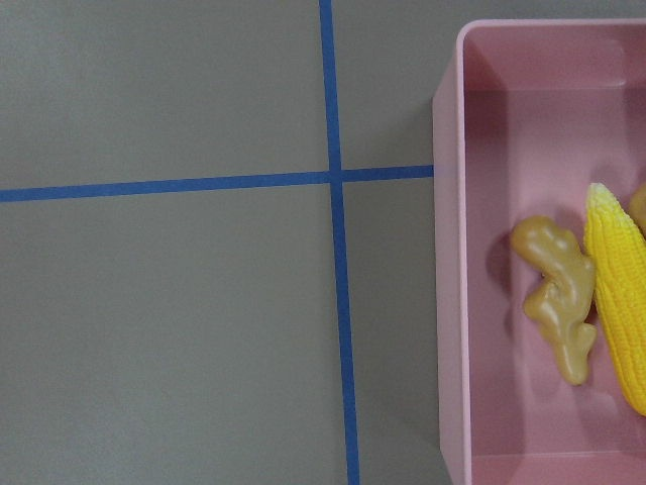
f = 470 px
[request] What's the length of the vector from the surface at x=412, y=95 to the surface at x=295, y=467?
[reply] approx 32 centimeters
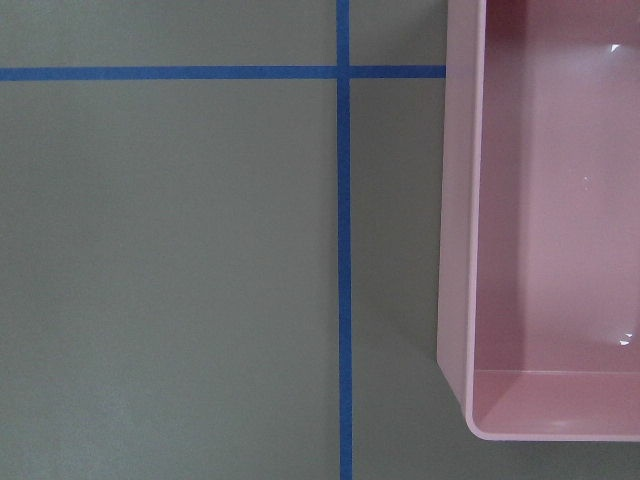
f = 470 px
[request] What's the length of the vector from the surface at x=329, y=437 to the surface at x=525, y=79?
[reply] approx 32 centimeters
